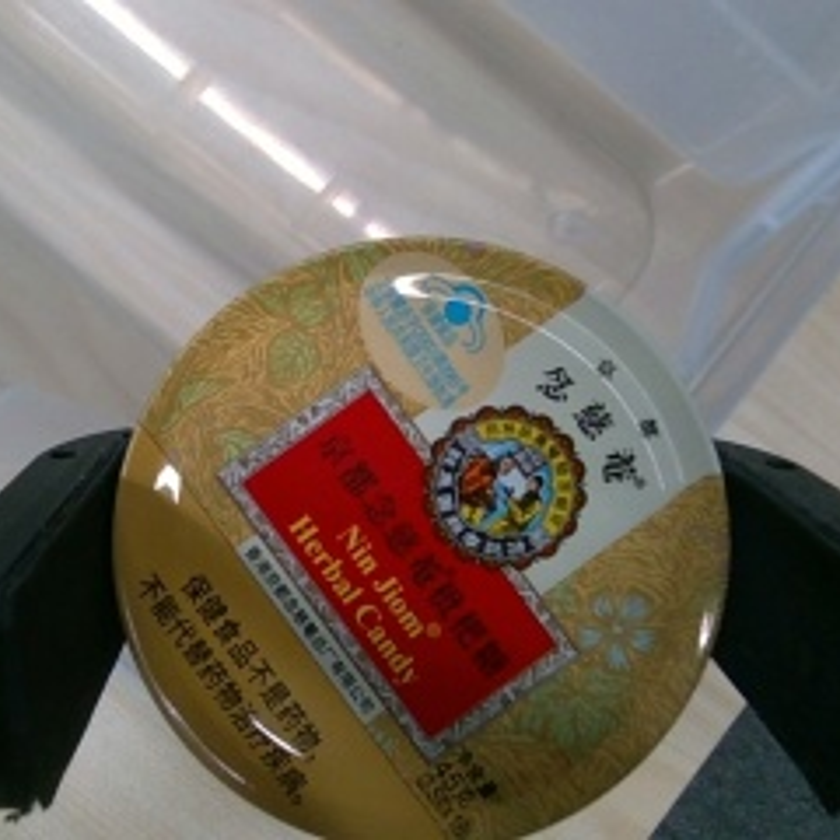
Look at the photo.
[request] Compute the real length of the red label. Report lengths in millimeters.
[reply] 31
